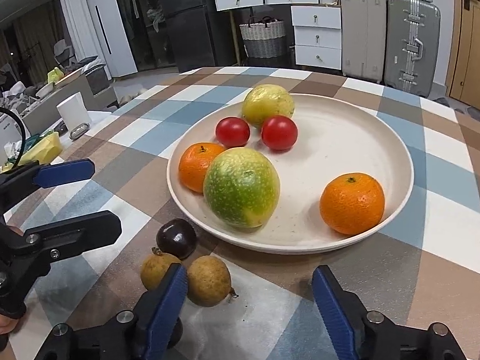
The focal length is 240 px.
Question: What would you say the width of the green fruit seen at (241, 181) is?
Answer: 49 millimeters

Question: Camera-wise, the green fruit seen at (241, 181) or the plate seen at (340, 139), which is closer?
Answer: the green fruit

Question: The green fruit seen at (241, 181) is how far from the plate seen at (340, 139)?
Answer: 145 millimeters

